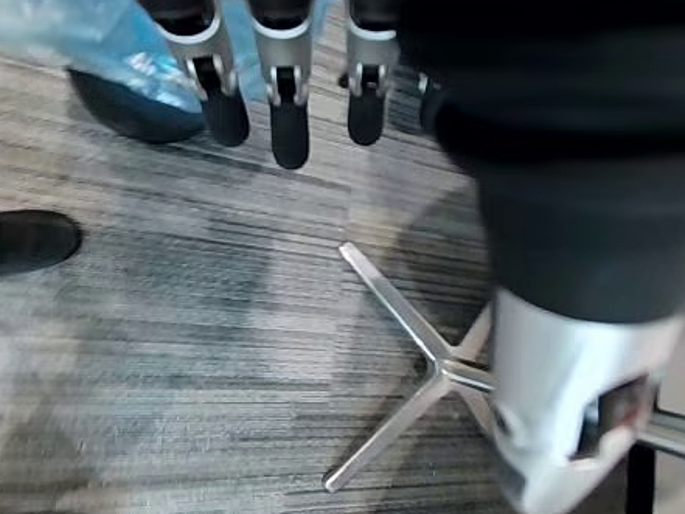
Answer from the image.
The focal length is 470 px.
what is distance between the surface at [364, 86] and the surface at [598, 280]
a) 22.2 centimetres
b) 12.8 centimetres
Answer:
b) 12.8 centimetres
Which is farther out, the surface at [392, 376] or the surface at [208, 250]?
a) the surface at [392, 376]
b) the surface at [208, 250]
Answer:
a) the surface at [392, 376]
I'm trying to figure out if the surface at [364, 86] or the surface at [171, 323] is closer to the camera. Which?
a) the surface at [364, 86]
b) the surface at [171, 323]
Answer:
a) the surface at [364, 86]
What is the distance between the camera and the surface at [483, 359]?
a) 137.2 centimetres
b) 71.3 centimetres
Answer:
b) 71.3 centimetres
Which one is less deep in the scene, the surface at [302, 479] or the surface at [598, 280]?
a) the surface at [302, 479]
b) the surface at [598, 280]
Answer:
b) the surface at [598, 280]
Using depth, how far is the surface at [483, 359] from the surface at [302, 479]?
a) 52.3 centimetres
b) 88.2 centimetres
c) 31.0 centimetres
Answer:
c) 31.0 centimetres
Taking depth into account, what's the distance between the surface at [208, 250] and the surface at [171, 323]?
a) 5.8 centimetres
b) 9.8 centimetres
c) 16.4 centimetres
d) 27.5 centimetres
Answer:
b) 9.8 centimetres
